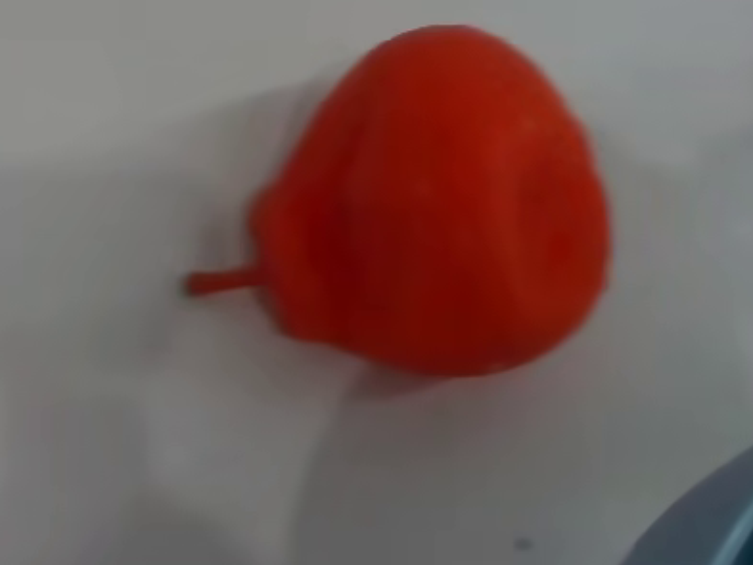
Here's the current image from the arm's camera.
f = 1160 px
what is distance of the red toy fruit at column 441, row 202 to the camera
Answer: 25.1 cm
how wide the red toy fruit at column 441, row 202 is?
Answer: 8.1 cm
